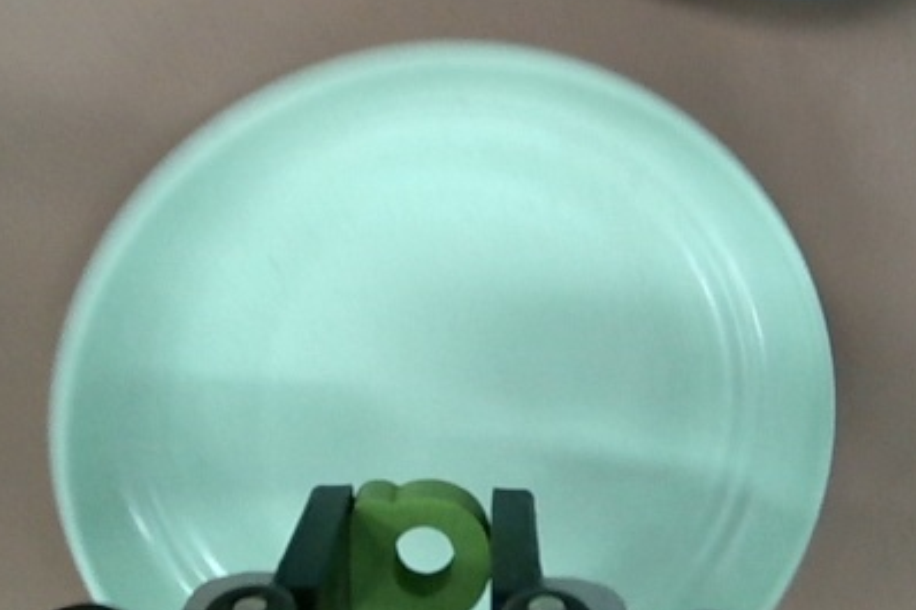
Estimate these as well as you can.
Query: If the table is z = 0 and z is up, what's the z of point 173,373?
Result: Its height is 16 millimetres.
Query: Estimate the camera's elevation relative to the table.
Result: The camera is at 243 millimetres.
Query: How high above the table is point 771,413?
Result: It's 19 millimetres up.
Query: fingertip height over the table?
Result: The drop is 88 millimetres.
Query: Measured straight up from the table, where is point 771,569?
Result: It's 28 millimetres up.
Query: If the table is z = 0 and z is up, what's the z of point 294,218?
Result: It's 16 millimetres up.
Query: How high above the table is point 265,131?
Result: It's 27 millimetres up.
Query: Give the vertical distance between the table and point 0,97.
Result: Its height is 0 millimetres.
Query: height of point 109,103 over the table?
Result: Its height is 0 millimetres.
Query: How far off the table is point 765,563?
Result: Its height is 26 millimetres.
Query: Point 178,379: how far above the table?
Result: It's 16 millimetres up.
